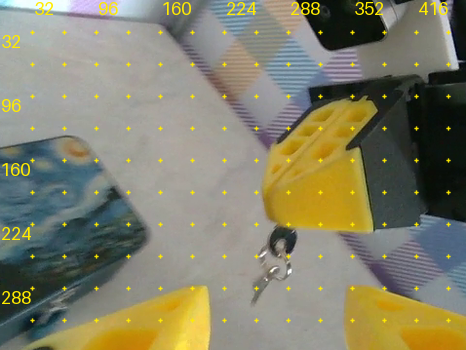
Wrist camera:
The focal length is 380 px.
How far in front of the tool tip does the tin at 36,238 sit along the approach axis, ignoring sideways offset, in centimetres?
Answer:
16.0 centimeters
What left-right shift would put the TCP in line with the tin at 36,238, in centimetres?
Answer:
17.7 centimeters to the left
